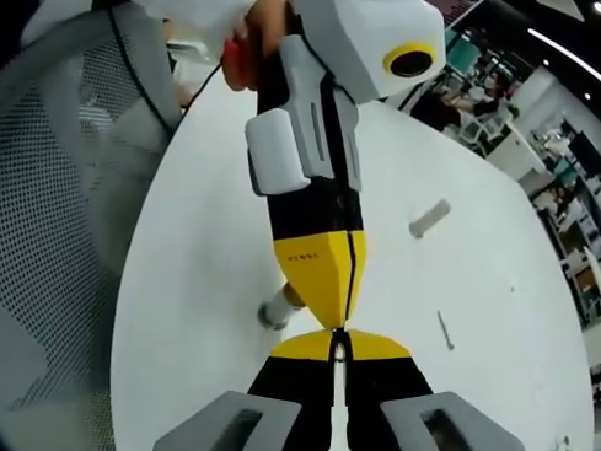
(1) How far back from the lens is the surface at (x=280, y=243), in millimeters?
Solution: About 106 millimeters
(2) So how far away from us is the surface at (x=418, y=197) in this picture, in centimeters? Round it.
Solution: About 39 centimeters
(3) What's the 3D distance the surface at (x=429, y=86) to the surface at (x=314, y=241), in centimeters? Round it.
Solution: About 246 centimeters
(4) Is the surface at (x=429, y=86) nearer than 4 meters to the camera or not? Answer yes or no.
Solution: Yes
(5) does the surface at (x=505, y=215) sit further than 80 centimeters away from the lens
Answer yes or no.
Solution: No
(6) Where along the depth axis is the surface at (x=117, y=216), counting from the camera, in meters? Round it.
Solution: About 0.21 meters
